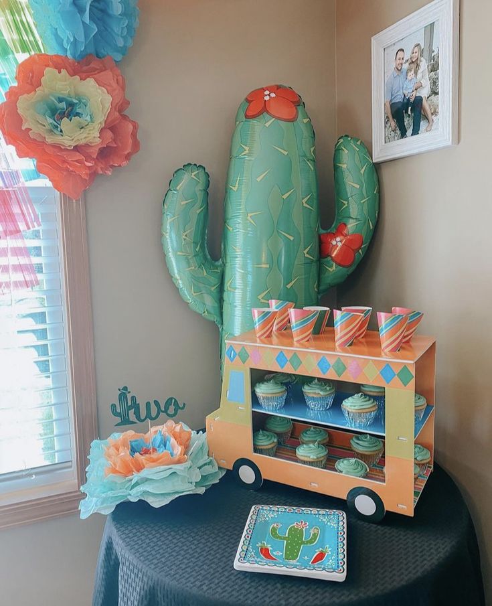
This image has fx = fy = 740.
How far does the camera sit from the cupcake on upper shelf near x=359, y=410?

1.48 m

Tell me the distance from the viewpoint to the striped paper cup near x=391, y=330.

1.46 m

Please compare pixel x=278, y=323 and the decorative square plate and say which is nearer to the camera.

the decorative square plate

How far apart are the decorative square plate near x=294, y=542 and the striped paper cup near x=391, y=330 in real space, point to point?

0.45 m

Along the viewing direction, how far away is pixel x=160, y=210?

1.91 m

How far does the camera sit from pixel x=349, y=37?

1.99 m

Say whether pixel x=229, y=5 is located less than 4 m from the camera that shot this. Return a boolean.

true

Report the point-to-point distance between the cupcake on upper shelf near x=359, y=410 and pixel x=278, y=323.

0.28 m

